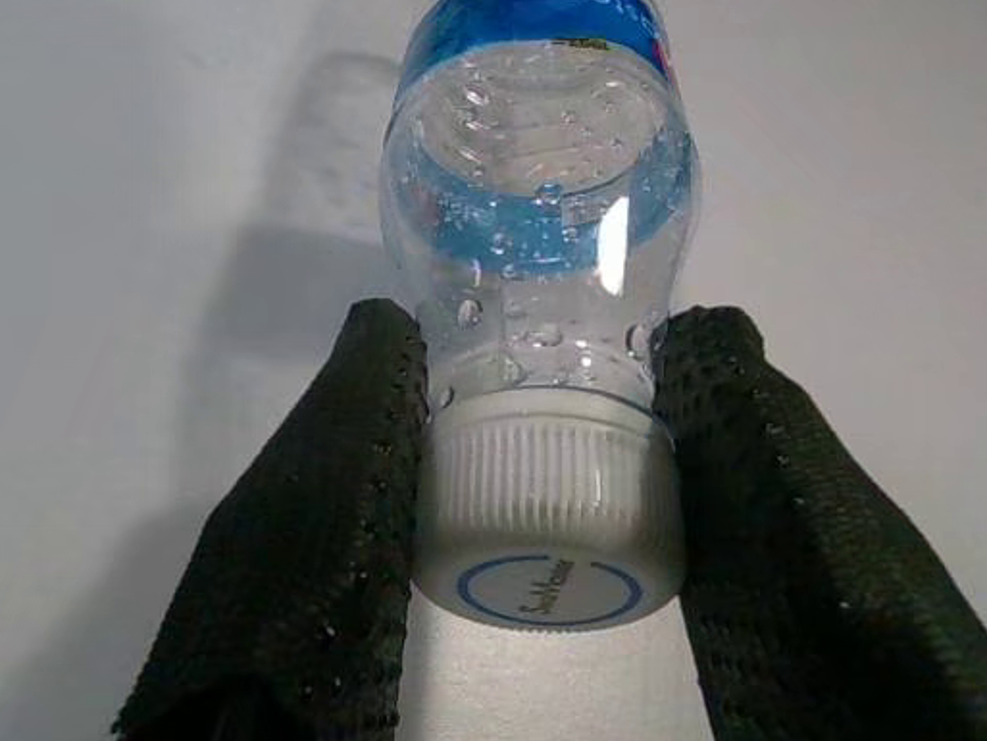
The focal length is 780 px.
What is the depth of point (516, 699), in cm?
12.7
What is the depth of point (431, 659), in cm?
12.6
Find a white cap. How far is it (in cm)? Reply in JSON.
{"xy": [549, 485], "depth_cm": 7.6}
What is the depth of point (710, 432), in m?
0.080
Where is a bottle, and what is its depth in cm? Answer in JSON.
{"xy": [541, 160], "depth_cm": 10.8}
